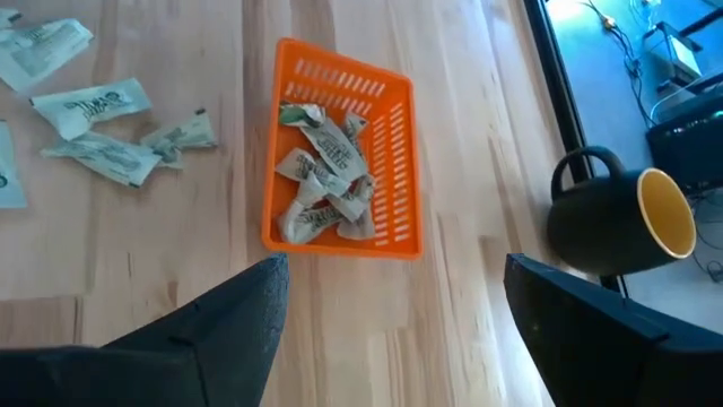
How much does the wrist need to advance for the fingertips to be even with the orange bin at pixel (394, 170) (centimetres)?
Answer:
Approx. 19.2cm
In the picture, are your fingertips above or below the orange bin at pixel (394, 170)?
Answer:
Below
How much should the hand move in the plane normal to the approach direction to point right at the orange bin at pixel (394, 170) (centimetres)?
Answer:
Right 1.3cm, then down 2.3cm
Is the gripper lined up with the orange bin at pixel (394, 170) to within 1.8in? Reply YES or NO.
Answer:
YES
